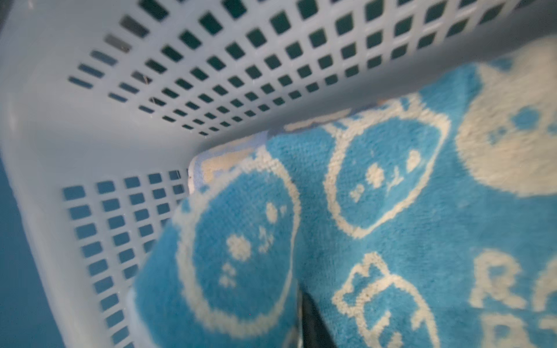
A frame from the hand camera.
To shove the white basket near x=59, y=146 toward the middle of the image, which side of it do you press on, left or right?
A) left
B) right
A) left

If air were blown at the cloth near x=395, y=208 from the photo's middle outward, which way would the cloth near x=395, y=208 be pushed, right or left?
A) right
B) left
A) right

